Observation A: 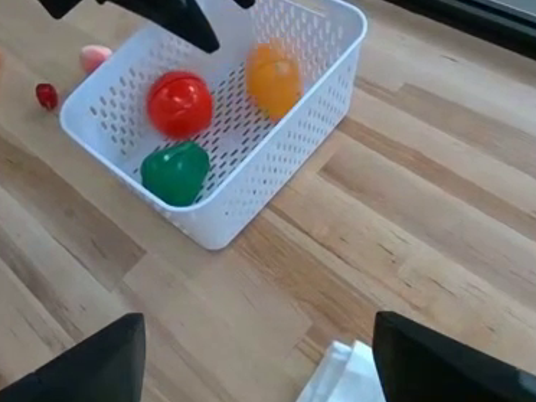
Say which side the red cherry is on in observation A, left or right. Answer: left
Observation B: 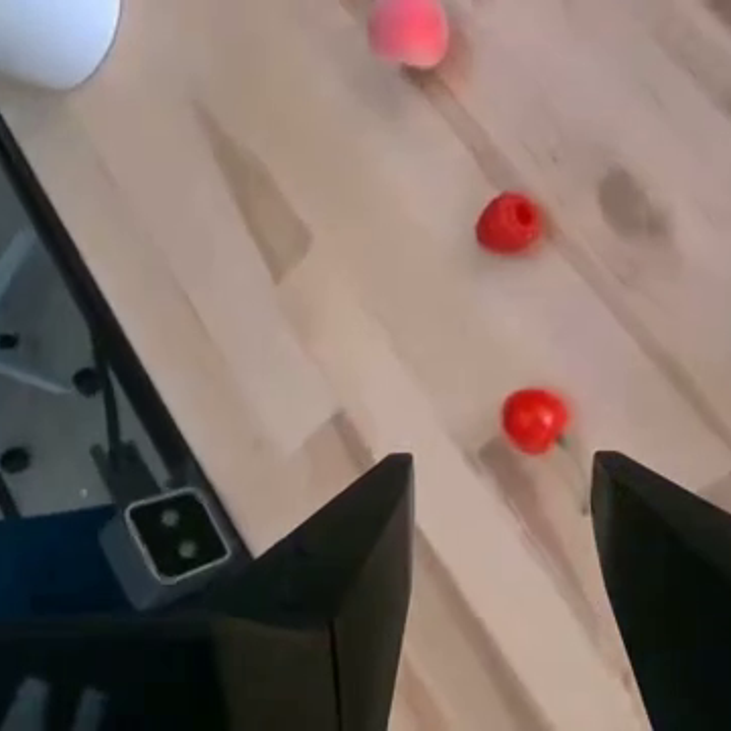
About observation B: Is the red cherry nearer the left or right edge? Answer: right
